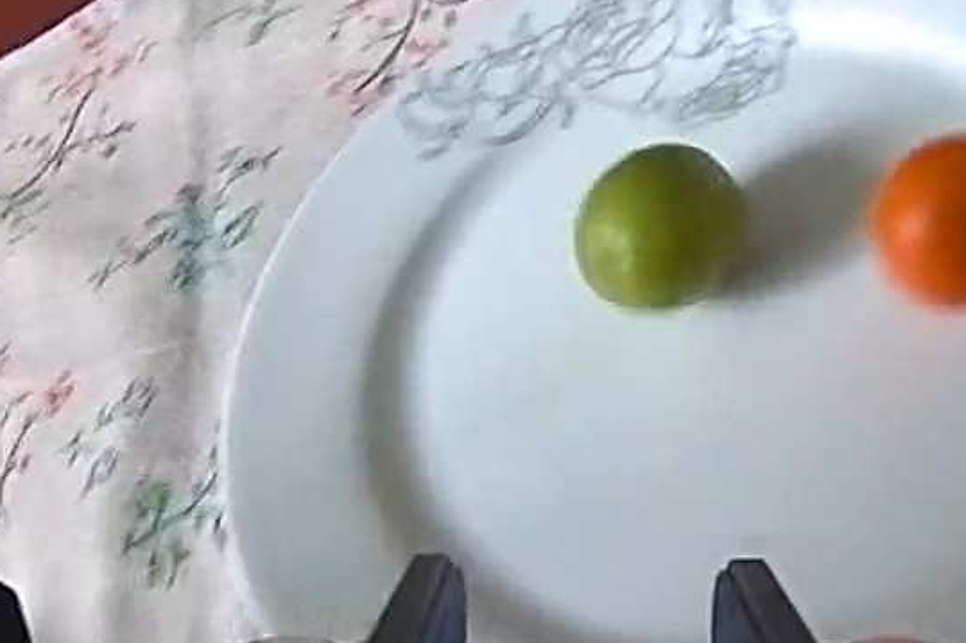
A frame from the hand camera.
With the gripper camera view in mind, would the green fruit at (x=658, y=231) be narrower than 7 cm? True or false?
True.
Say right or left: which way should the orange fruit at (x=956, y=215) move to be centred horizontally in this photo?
Left.
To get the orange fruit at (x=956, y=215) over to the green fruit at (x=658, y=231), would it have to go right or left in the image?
Left.
